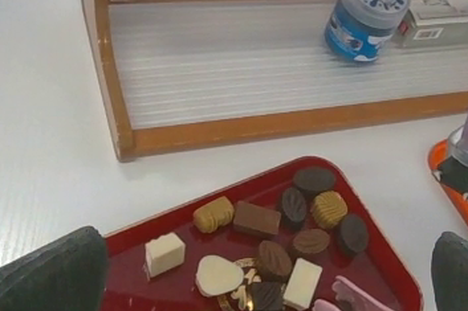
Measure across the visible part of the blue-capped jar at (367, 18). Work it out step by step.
Actual size ~ 5.9 cm
Opposite edges: (336, 6), (394, 29)
Size in the image = sqrt((394 - 336)**2 + (29 - 6)**2) = 62 px
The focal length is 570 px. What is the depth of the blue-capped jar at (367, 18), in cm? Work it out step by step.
Distance = focal length * actual size / size in the image = 570 * 5.9 / 62 = 54.2 cm
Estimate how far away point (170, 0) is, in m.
0.57
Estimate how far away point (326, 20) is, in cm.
61.6
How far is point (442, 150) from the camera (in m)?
0.56
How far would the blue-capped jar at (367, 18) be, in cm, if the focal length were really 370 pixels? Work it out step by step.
Distance = focal length * actual size / size in the image = 370 * 5.9 / 62 = 35.2 cm
